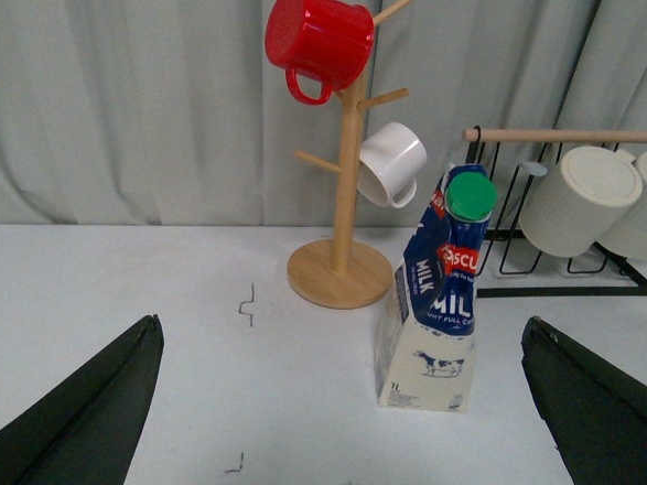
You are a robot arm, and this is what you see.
**Question:** If this photo were mirrored left to right, would the green cap at (472, 195) end up on the left half?
**Answer:** Yes.

**Question:** Suppose each object is pasted where the other one was. Is the cup now to the left or right of the green cap at (472, 195)?
**Answer:** Right.

**Question:** If this photo were flipped upside down, would the cup appear above the green cap at (472, 195)?
**Answer:** No.

